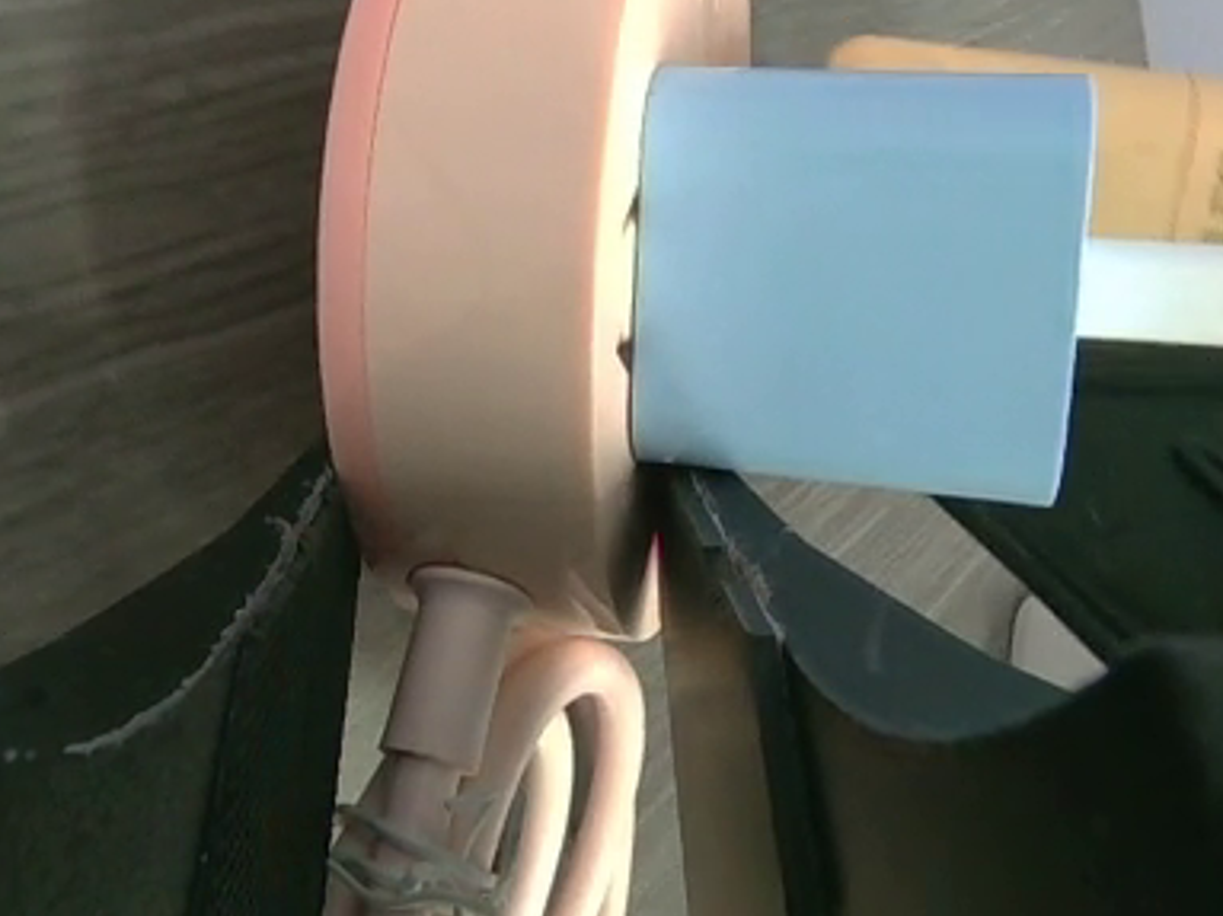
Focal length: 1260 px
To get the pink socket over to the blue charger, would it have to go right or left in the image?
=> Right.
Is the blue charger too big across to fit between gripper fingers set to 80 mm?
=> No.
